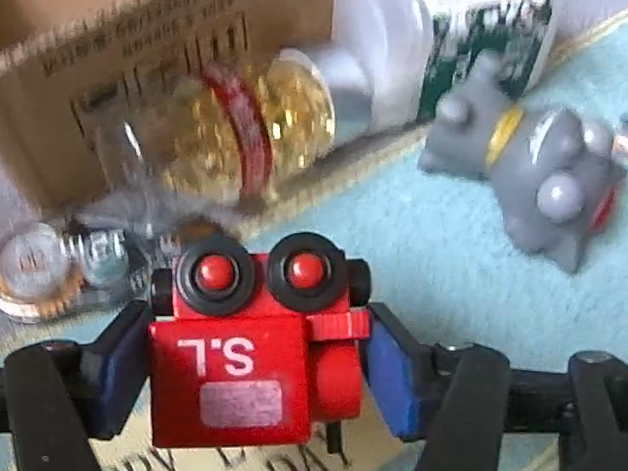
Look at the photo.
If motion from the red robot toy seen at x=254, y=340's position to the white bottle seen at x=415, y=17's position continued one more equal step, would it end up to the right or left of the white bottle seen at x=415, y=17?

right

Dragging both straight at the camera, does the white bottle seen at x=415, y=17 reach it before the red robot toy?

no

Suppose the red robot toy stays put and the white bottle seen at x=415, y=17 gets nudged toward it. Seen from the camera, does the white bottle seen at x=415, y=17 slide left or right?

left

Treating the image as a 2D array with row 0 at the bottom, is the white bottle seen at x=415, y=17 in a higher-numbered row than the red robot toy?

yes

